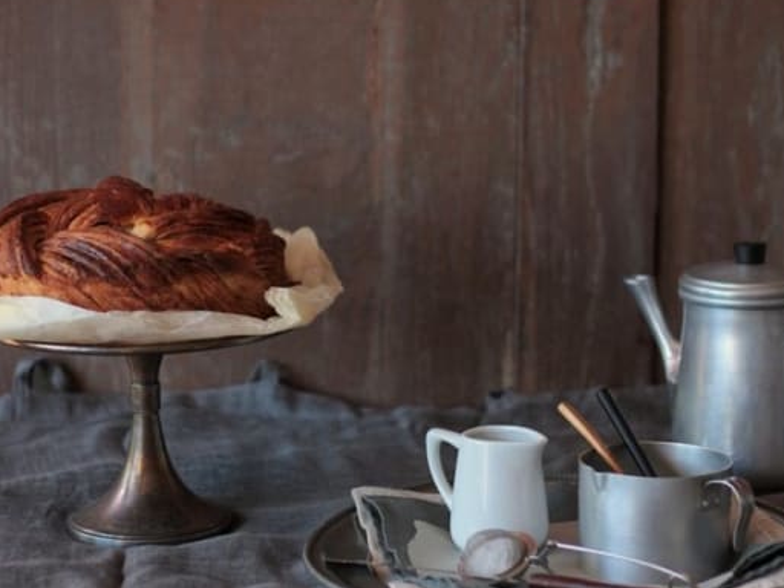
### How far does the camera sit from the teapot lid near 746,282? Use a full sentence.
The range from the camera to the teapot lid near 746,282 is 1.72 meters.

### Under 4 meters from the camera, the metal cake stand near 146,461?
yes

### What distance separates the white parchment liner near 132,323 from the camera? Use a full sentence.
The white parchment liner near 132,323 sits 1.59 meters from the camera.

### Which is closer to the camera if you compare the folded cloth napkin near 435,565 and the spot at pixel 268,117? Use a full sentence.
In the depth comparison of the folded cloth napkin near 435,565 and the spot at pixel 268,117, the closer one is the folded cloth napkin near 435,565.

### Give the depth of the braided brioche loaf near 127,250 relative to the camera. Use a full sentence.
In this image, the depth of the braided brioche loaf near 127,250 is roughly 1.61 meters.

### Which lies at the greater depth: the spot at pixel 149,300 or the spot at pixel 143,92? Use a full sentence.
Of the spot at pixel 149,300 and the spot at pixel 143,92, the one sitting further away is the spot at pixel 143,92.

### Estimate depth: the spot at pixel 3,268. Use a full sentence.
Seen from the camera, the spot at pixel 3,268 lies at a depth of 1.62 meters.

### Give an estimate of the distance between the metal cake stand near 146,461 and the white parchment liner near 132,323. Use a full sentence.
Between the metal cake stand near 146,461 and the white parchment liner near 132,323, the distance is 0.14 meters.

